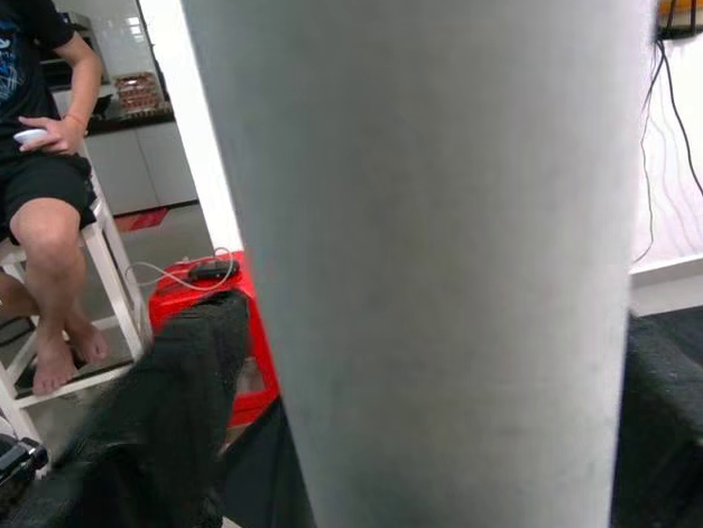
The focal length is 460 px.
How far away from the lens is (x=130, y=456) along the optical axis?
0.060m

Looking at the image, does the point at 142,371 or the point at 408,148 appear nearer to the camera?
the point at 408,148

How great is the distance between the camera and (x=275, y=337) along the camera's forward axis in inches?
2.54

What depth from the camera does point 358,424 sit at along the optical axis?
0.059m

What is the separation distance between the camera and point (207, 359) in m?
0.080

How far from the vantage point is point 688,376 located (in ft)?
0.208

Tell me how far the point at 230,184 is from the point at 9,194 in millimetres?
1338

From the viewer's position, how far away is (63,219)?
3.656ft

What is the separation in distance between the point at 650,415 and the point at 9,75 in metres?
1.440

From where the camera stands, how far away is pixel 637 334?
0.227 feet

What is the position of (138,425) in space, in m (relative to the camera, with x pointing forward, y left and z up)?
(0.061, 0.029, -0.022)

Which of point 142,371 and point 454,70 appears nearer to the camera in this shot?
point 454,70

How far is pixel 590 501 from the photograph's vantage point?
61 mm

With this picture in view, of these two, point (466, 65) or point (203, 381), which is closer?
point (466, 65)

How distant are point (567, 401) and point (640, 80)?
0.040 metres

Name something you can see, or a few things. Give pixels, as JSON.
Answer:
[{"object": "leg", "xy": [442, 266]}, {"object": "red stool", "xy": [258, 345]}, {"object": "seated person", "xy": [44, 164]}]

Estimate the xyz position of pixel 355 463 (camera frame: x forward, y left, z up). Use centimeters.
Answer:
(6.3, -0.1, -2.8)

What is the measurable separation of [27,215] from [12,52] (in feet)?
1.333
